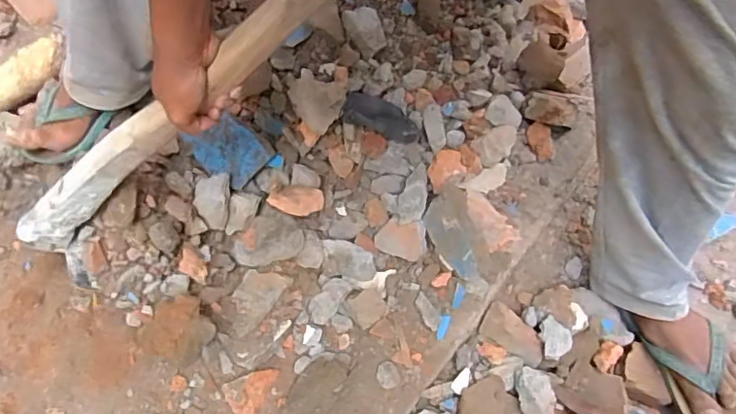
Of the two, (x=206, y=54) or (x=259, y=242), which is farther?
(x=259, y=242)

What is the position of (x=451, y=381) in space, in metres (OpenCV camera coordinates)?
(0.120, 0.253, 0.797)

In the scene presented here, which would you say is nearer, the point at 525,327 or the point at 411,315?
the point at 411,315

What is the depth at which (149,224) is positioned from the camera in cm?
74.5

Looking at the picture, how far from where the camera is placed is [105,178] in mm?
639

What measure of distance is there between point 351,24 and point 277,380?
1.742ft

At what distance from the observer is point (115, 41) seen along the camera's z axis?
662mm

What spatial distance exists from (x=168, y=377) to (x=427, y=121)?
52.1 centimetres

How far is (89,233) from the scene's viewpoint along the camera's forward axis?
28.62 inches

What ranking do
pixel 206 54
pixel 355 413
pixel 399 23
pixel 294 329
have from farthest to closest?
pixel 399 23 → pixel 294 329 → pixel 355 413 → pixel 206 54

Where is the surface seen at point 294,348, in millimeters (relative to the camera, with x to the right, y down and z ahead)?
(-104, 201, 781)

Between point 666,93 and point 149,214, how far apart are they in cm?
64.1

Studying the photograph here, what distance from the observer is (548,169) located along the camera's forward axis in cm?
85.0

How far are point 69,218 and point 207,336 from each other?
0.230 meters

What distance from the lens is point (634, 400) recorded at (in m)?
0.802

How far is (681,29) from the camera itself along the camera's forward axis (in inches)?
18.97

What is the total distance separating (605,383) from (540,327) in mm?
116

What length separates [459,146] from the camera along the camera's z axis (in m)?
0.826

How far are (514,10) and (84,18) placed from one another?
631mm

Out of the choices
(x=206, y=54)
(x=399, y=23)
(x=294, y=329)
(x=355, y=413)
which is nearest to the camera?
(x=206, y=54)

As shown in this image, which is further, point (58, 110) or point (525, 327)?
point (525, 327)

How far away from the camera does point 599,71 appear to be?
2.041ft

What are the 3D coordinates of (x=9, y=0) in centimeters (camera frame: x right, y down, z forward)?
(-51.1, -29.4, 78.3)
